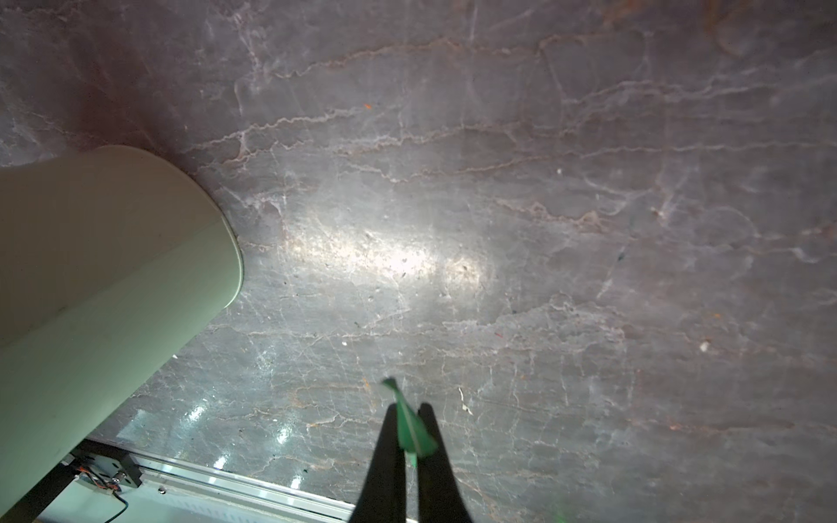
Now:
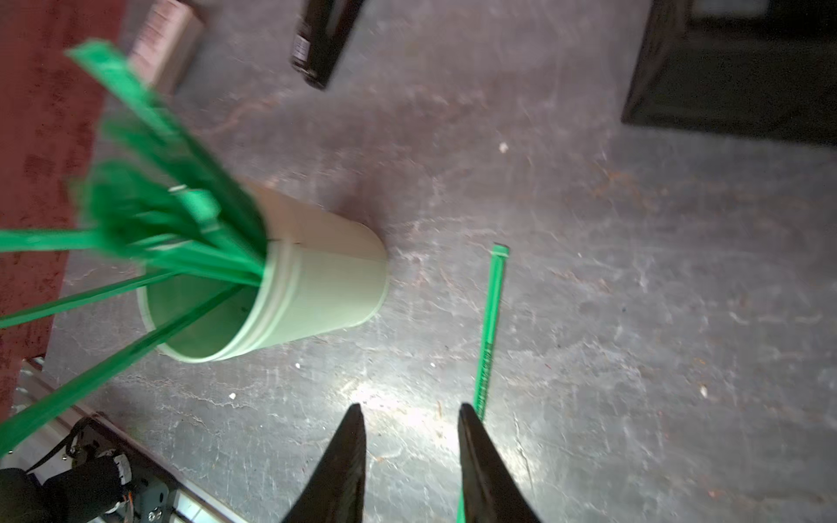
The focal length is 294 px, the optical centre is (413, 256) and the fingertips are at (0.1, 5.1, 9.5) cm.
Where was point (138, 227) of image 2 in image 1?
out of view
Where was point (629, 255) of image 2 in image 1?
[652, 166]
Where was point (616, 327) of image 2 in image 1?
[602, 283]
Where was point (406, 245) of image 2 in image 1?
[241, 182]
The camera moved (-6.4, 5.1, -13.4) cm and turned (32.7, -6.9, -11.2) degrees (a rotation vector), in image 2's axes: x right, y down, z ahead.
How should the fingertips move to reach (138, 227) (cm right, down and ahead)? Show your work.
In image 1: out of view, so can't triangulate
Estimated depth ≈ 9.8 cm
Right of the camera = (x - centre x) · depth / focal length = (138 - 413) · 9.8 / 294 = -9.2 cm
Down from the camera = (y - centre y) · depth / focal length = (227 - 256) · 9.8 / 294 = -1.0 cm
From the fingertips = (right, down, depth) - fingertips = (-9.2, -1.0, 9.8) - (0.1, 5.1, 9.5) = (-9.3, -6.1, 0.3) cm
If I closed now, would that point be between the fingertips? no
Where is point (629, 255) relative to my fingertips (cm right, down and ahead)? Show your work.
In image 1: (652, 166)
Lens distortion: small
Corrected for the turn = (652, 166) rotated by (-32.7, 6.9, 11.2) degrees = (727, 398)
Shift in y = 398 - 255 = 143 px
Pixels from centre = 398 - 256 = 142 px
Depth = (focal length · move down - pixels from centre · move ahead) / shift = (294 · 5.1 - 142 · (-13.4)) / 143 = (1499.4 - (-1902.8)) / 143 = 3402.2 / 143 = 23.8 cm
Right of the camera = (x - centre x) · depth / focal length = (629 - 413) · 23.8 / 294 = 17.5 cm
Down from the camera = (y - centre y) · depth / focal length = (255 - 256) · 23.8 / 294 = -0.1 cm
From the fingertips = (right, down, depth) - fingertips = (17.5, -0.1, 23.8) - (0.1, 5.1, 9.5) = (17.4, -5.2, 14.3) cm
If I closed now, would that point be between the fingertips? no
